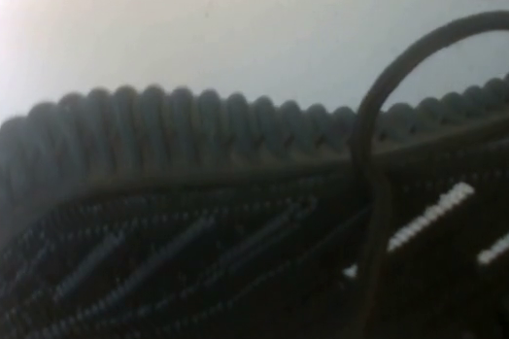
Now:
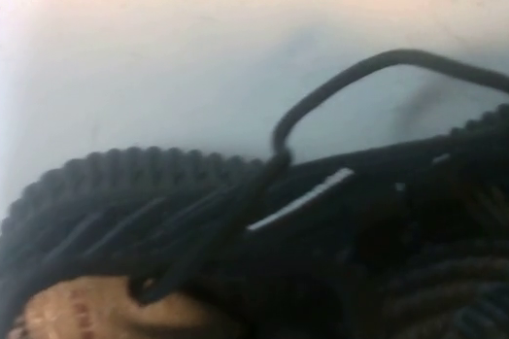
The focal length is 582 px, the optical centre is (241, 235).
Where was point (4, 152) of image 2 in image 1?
out of view
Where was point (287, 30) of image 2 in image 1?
out of view
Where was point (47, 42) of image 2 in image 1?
out of view
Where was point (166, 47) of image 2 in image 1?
out of view
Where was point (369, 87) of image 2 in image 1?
out of view
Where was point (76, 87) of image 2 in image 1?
out of view
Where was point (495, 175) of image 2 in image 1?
out of view
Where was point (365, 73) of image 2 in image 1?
out of view
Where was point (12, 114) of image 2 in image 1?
out of view
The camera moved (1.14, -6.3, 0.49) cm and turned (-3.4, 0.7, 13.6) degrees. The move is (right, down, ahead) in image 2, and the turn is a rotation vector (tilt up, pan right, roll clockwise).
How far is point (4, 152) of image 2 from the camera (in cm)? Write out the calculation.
Match in image 1: out of view, so can't triangulate
Depth by eye: about 19.1 cm
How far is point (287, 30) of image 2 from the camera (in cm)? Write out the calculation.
Match in image 1: out of view, so can't triangulate
Depth by eye: about 17.3 cm
